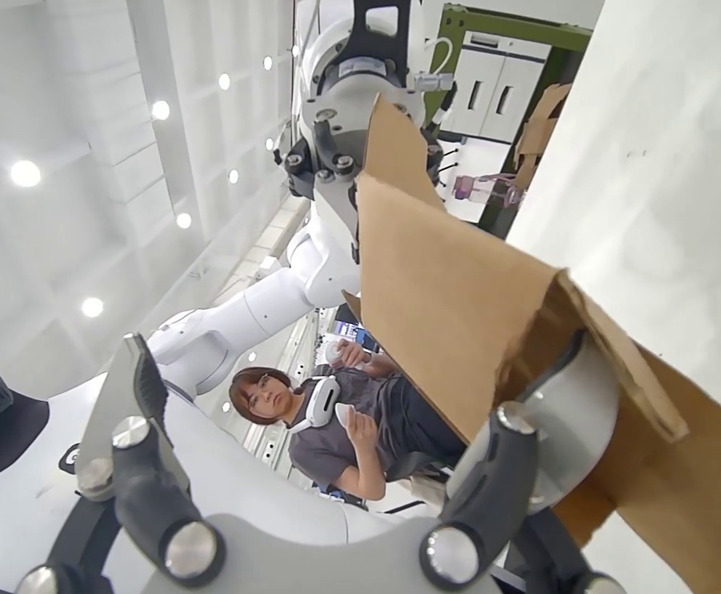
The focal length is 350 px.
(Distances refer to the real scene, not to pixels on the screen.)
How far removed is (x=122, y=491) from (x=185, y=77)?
622.2 cm

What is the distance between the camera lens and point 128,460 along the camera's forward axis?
0.220ft

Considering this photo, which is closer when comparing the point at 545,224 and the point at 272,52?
the point at 545,224

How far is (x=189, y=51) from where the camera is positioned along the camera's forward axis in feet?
15.63

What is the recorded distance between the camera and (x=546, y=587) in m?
0.07

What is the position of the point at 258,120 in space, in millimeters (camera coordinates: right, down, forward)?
(-1961, -3344, 6532)

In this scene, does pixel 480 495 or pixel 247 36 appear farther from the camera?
pixel 247 36

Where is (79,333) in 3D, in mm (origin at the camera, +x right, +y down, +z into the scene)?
(-3615, 467, 4094)

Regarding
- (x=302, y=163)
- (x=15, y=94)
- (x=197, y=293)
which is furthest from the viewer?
(x=197, y=293)

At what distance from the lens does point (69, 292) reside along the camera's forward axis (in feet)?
12.89

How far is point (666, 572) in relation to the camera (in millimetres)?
181

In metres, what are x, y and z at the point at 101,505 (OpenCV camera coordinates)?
(-0.055, 0.044, 0.065)

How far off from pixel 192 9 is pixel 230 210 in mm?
2984

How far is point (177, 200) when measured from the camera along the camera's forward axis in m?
5.33

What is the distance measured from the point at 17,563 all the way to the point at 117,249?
5.22m

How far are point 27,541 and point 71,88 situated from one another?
200.31 inches

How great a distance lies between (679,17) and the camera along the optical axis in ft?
0.85

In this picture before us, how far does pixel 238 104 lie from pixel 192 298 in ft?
11.35

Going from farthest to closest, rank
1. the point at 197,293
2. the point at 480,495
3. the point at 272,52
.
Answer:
the point at 272,52 > the point at 197,293 > the point at 480,495

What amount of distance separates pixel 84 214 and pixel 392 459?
16.105 ft

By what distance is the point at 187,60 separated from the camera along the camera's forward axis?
4786 millimetres

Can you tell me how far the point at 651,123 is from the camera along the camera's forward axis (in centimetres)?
28.2
